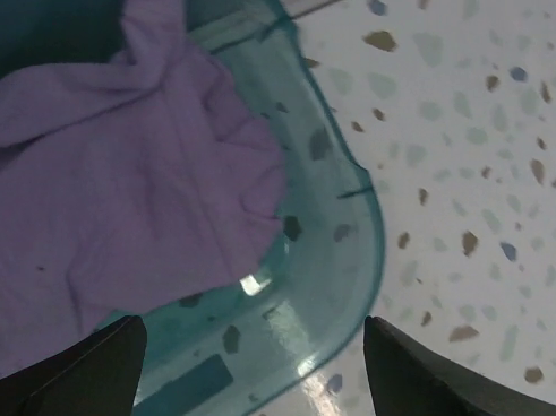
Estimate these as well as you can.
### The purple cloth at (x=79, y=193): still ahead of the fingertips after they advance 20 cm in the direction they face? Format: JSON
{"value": false}

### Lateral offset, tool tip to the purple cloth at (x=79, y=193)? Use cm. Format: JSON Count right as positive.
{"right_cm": -10.6}

